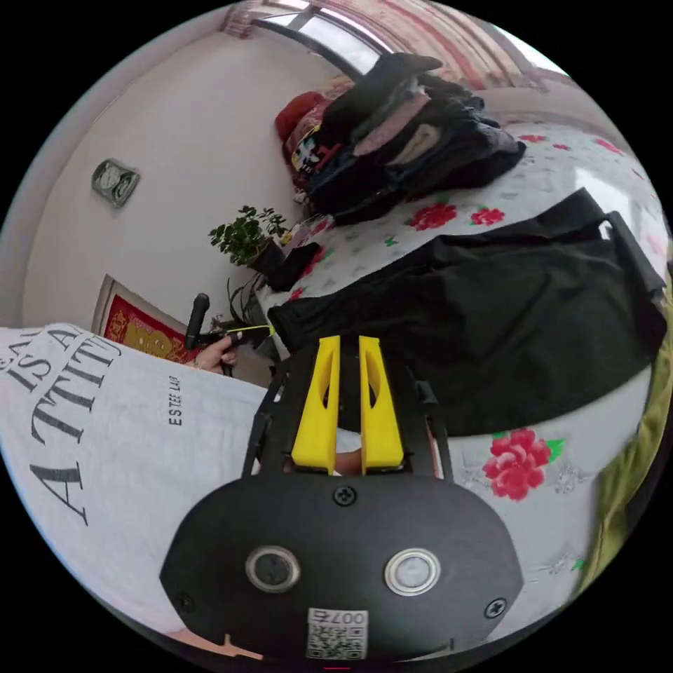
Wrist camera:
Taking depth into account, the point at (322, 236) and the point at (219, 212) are 74.7 centimeters apart.
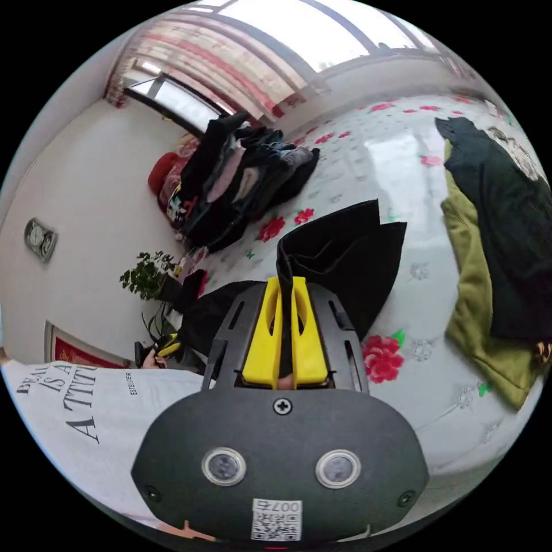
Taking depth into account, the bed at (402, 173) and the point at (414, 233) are 20.1 centimeters apart.
